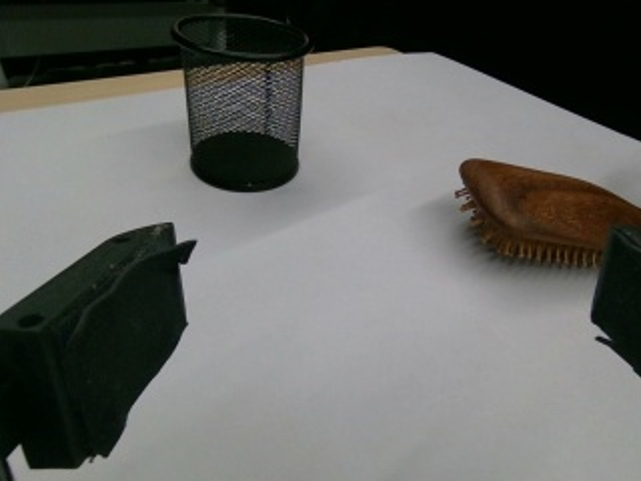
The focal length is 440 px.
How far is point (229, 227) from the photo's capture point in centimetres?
29.0

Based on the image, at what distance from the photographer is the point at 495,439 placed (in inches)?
7.54

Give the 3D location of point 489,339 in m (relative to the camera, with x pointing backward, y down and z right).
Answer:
(-0.236, 0.056, 0.095)

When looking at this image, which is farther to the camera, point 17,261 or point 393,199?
point 393,199

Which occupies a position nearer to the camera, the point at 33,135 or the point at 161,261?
the point at 161,261

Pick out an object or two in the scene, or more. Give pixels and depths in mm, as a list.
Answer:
- brush (559, 207): 269 mm

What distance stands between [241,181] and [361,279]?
118 mm

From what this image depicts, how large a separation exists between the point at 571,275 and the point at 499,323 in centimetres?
8.3

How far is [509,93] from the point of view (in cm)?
56.1

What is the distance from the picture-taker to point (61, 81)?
184.6cm

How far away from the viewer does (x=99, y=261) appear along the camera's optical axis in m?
0.074

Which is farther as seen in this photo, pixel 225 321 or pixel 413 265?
pixel 413 265

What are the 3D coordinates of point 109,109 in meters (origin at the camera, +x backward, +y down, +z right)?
(-0.400, -0.116, -0.185)

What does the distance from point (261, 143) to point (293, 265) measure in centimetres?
9.1

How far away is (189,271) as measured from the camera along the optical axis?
0.256 meters

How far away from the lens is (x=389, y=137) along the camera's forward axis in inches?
16.35

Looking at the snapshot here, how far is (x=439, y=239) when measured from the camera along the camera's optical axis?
30.1 centimetres

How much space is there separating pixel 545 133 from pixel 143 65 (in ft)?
6.551
